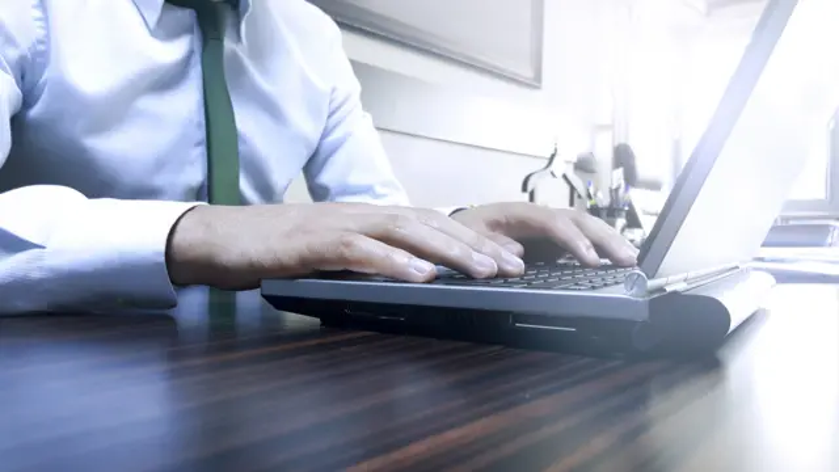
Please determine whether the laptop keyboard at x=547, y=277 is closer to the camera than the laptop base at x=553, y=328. no
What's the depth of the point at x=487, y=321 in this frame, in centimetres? 53.9
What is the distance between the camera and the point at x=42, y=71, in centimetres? 91.6
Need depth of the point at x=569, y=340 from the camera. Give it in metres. 0.521
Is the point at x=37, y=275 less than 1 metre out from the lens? yes
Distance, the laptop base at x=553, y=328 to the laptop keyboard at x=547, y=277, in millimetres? 99
